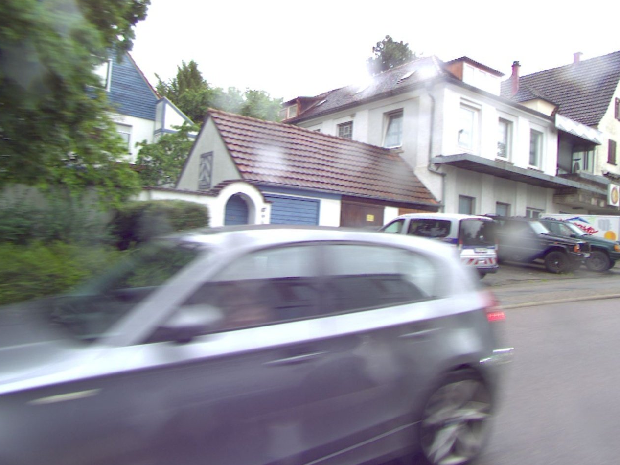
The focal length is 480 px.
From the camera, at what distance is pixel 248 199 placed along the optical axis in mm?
14164

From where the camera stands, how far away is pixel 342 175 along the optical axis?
17003 mm

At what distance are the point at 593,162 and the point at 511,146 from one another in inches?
479

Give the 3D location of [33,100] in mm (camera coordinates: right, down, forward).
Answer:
(-3716, -1704, 6260)

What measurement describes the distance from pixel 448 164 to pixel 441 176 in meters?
0.64

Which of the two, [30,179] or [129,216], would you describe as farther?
[30,179]

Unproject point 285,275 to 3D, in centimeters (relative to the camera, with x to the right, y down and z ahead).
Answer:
(-13, 21, 248)

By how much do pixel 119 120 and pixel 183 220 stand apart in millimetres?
14350

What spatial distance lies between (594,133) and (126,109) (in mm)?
28228

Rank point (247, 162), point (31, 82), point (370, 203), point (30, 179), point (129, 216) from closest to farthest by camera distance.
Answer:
point (31, 82) < point (129, 216) < point (30, 179) < point (247, 162) < point (370, 203)

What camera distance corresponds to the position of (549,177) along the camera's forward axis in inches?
873

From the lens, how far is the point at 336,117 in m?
23.2

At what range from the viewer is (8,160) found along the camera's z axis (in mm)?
8793

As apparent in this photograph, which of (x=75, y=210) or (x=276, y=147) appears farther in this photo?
(x=276, y=147)

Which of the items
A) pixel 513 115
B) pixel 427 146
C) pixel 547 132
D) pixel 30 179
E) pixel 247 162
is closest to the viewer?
pixel 30 179

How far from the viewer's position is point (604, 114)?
1262 inches

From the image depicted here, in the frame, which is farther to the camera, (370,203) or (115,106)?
(115,106)

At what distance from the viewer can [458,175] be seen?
20267 mm

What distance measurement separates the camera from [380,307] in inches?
115

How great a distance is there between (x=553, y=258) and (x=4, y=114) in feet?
56.6

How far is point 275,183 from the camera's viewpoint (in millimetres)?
14488

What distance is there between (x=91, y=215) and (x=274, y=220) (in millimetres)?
6995

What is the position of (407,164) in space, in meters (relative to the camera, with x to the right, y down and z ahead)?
(3.87, -2.61, 19.38)
